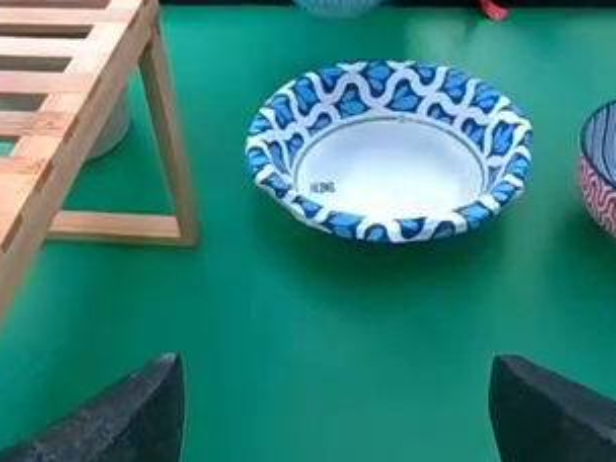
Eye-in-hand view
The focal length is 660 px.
Q1. What's the length of the vector from the surface at <167, 23> to the surface at <495, 323>?
A1. 17.7 in

Q2. Can you tell me which is farther away, the surface at <566, 23> or the surface at <381, 456>?
A2. the surface at <566, 23>

Q3. Distance from the surface at <381, 456> to the surface at <485, 349>?
A3. 3.5 in

